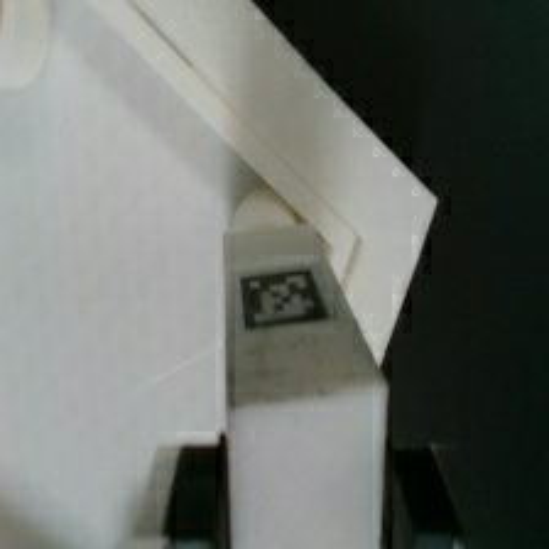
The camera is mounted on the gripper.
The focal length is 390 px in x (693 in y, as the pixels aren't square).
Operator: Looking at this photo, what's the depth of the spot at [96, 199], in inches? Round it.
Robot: 6
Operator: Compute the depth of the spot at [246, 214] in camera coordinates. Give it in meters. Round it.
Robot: 0.16
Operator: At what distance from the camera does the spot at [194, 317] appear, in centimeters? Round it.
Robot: 17
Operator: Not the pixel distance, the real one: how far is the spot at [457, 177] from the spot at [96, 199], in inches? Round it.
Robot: 6
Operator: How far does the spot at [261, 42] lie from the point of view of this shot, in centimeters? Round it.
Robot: 13
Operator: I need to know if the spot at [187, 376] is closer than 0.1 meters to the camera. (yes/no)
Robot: No.
